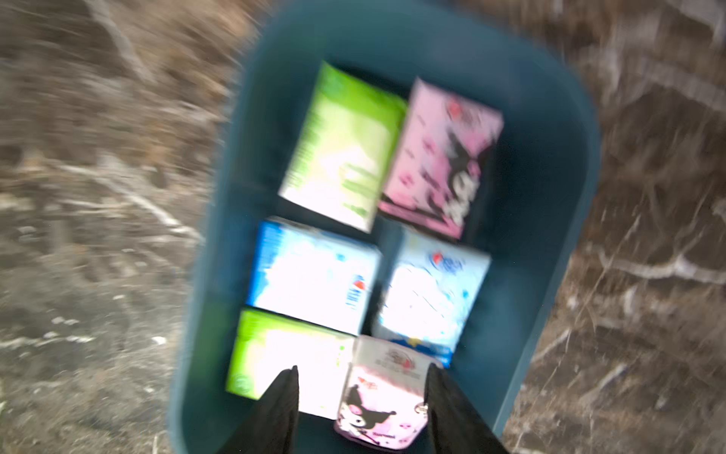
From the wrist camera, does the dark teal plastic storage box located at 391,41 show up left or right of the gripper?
Hmm, right.

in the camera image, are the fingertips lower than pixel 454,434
No.

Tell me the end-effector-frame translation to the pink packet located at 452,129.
You'd move 2.0 in to the right, 2.9 in up and 3.4 in forward.

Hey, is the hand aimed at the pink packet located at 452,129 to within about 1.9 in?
No

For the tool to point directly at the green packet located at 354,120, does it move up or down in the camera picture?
I'd say up.

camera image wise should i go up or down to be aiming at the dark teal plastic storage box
Needs to go up.

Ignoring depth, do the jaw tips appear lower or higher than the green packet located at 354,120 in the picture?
The jaw tips are lower in the picture.

